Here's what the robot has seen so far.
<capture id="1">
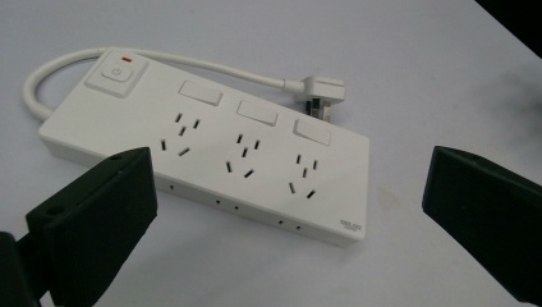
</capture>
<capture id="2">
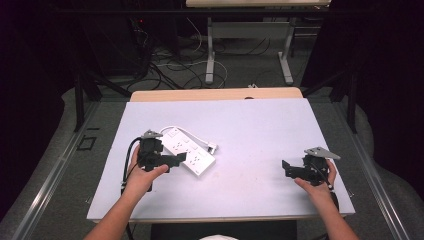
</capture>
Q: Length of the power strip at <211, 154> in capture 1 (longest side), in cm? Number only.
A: 25.4
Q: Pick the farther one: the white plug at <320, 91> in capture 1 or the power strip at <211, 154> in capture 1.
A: white plug
